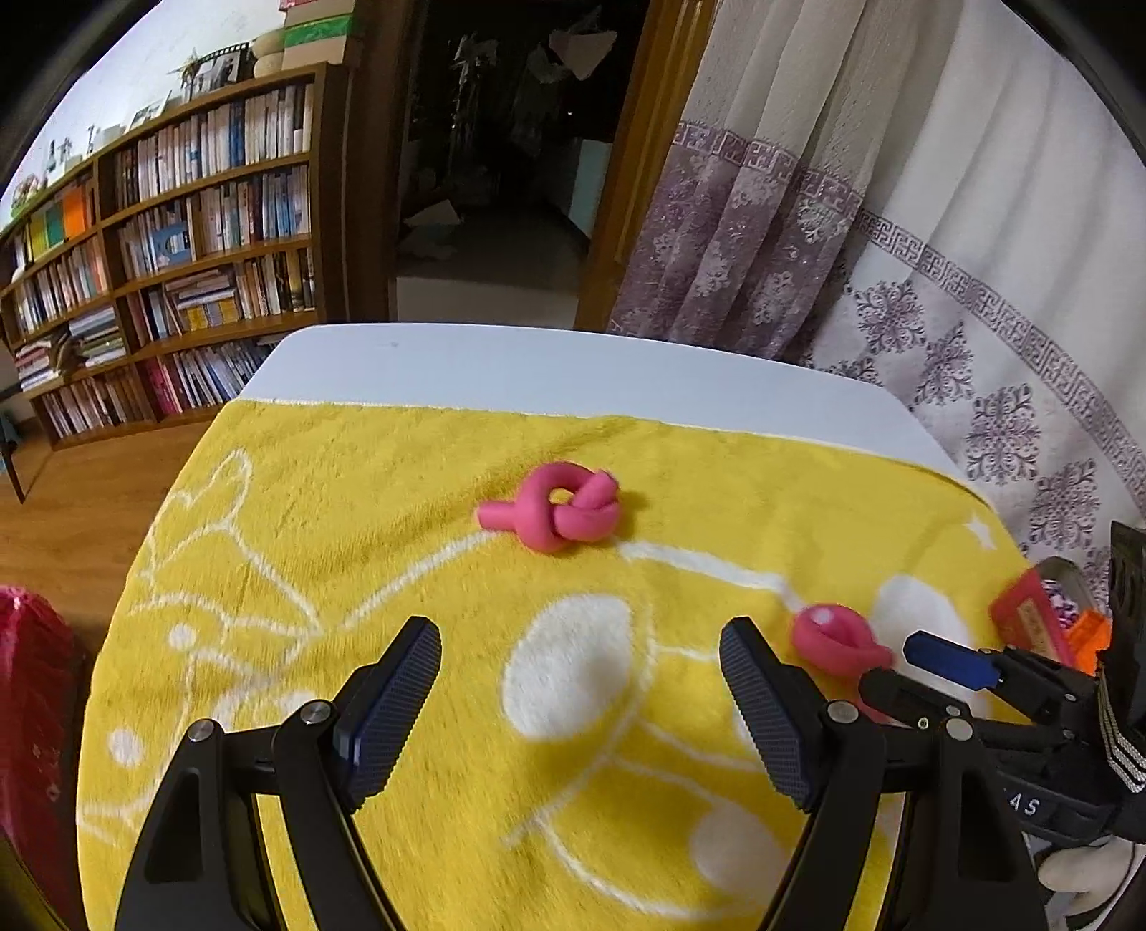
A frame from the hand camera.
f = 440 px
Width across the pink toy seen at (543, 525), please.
about 4.1 cm
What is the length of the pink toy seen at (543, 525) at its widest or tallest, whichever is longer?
about 7.3 cm
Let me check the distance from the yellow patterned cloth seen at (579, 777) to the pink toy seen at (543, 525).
about 11.4 cm
